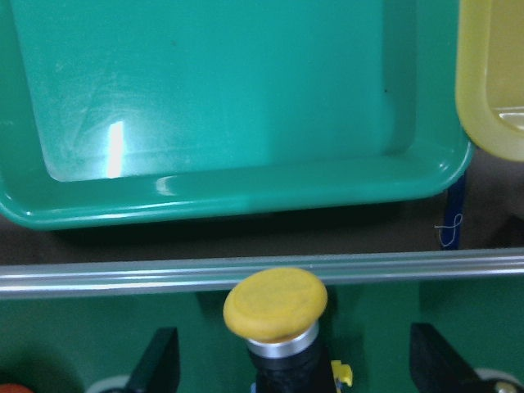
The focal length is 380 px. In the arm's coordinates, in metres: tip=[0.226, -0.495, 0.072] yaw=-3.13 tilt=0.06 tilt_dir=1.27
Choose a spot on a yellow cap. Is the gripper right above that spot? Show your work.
Yellow cap: pixel (273, 306)
Where the gripper would land: (291, 333)
Offset right in the picture ≈ -0.007 m
Offset up in the picture ≈ 0.022 m
Picture right, in the arm's axes = (cos(yaw), sin(yaw)) = (cos(-3.13), sin(-3.13)) = (-1.000, -0.012)
Picture up, in the arm's axes = (-sin(yaw), cos(yaw)) = (0.012, -1.000)
Move = offset right × picture right + offset up × picture up = -0.007 × (-1.000, -0.012) + 0.022 × (0.012, -1.000) = (0.007, -0.022) m
New position = tip + move = (0.226, -0.495) + (0.007, -0.022) = (0.233, -0.517) m
Distance to move = √(0.007² + (-0.022)²) = 0.023 m
Lined up (within 0.02 m)? 0.023 ≥ 0.02, so no
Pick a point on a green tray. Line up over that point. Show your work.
Green tray: pixel (160, 110)
Where the gripper would land: (291, 333)
Offset right in the picture ≈ -0.067 m
Offset up in the picture ≈ 0.097 m
Picture right, in the arm's axes = (cos(yaw), sin(yaw)) = (cos(-3.13), sin(-3.13)) = (-1.000, -0.012)
Picture up, in the arm's axes = (-sin(yaw), cos(yaw)) = (0.012, -1.000)
Move = offset right × picture right + offset up × picture up = -0.067 × (-1.000, -0.012) + 0.097 × (0.012, -1.000) = (0.068, -0.096) m
New position = tip + move = (0.226, -0.495) + (0.068, -0.096) = (0.294, -0.591) m
Distance to move = √(0.068² + (-0.096)²) = 0.118 m
Lined up to begin with (within 0.02 m)? 0.118 ≥ 0.02, so no
